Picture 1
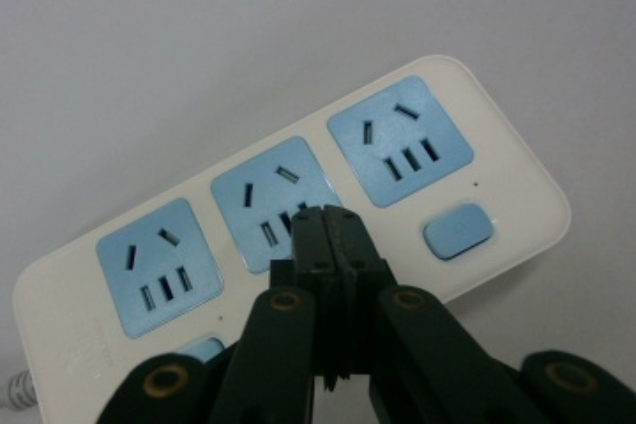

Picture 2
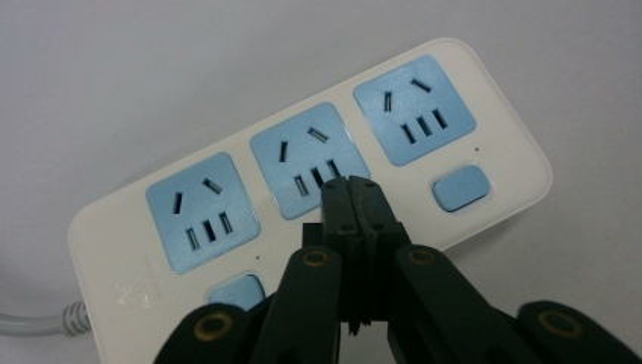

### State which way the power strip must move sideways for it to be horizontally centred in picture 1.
left

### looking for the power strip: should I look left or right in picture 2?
left

